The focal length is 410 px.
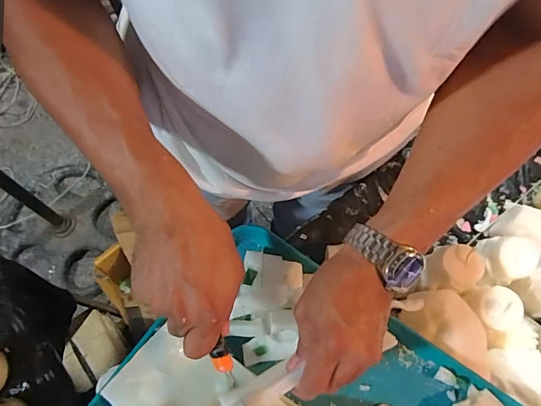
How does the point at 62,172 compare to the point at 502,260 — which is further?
the point at 62,172

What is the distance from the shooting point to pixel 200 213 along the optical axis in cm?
31.7

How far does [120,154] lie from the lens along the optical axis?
32.0 cm

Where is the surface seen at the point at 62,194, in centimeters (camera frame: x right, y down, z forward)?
(-73.0, -2.7, 136.7)

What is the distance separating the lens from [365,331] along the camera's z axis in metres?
0.339

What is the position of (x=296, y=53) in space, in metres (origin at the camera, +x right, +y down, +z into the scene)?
(0.015, -0.097, 0.282)

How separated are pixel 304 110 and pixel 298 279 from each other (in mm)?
232

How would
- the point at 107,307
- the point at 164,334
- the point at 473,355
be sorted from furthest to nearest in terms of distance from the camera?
the point at 107,307 > the point at 473,355 > the point at 164,334

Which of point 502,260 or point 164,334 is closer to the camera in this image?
point 164,334

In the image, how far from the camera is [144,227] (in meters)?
0.327

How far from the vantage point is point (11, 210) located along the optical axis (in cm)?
138.0

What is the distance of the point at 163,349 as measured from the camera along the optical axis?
0.422 m

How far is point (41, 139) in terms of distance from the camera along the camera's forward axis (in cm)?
151.7

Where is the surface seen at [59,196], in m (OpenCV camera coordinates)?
(-0.744, -0.021, 1.372)

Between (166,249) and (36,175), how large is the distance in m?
1.387

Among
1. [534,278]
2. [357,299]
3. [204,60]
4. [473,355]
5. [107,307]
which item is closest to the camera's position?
[204,60]

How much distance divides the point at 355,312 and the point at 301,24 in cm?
22.4

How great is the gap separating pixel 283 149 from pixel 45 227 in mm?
1224

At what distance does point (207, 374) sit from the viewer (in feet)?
1.376

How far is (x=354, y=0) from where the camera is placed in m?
0.239

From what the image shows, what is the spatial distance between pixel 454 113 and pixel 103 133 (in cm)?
29.2

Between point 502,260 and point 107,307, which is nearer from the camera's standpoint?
point 502,260

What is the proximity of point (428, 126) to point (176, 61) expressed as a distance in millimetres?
228
